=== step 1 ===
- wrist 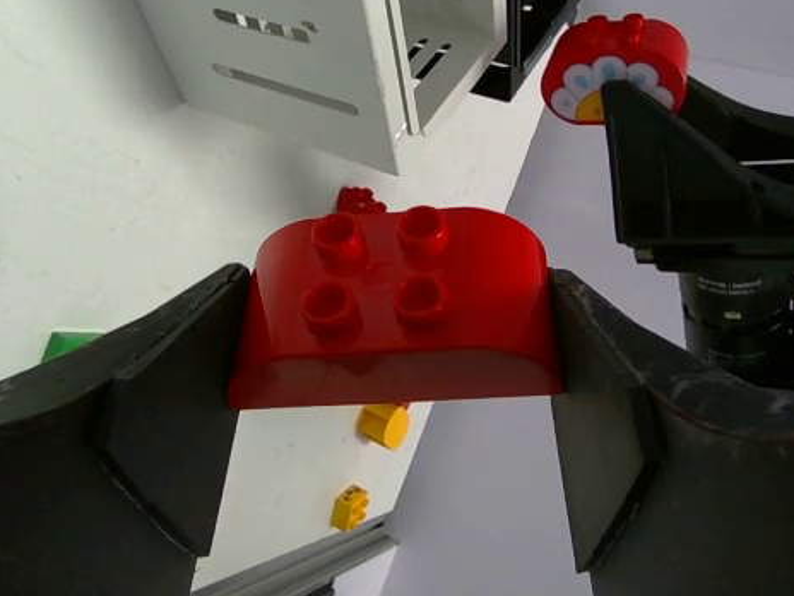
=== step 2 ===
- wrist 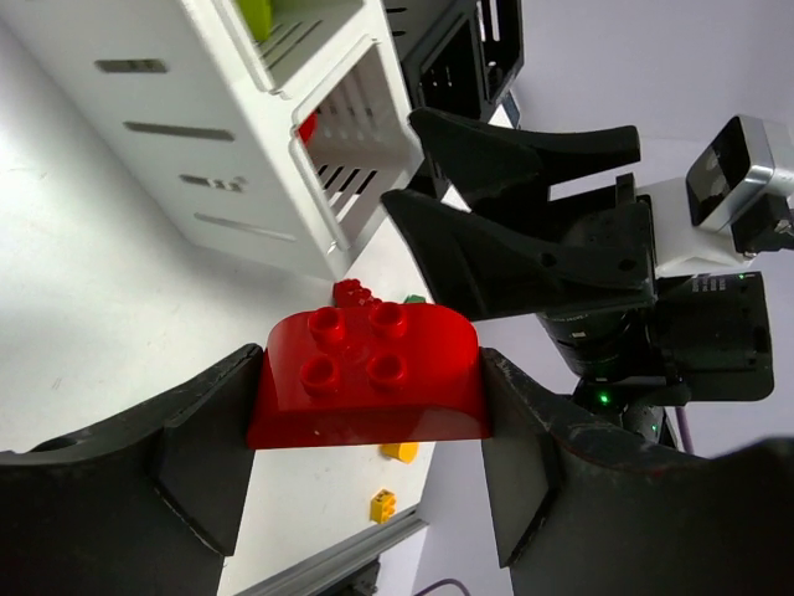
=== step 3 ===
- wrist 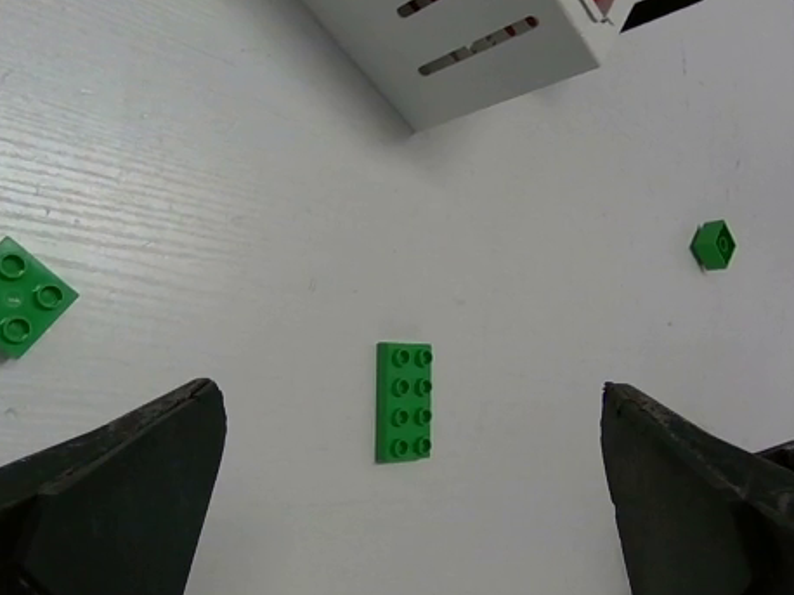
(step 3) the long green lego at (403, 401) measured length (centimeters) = 6.4
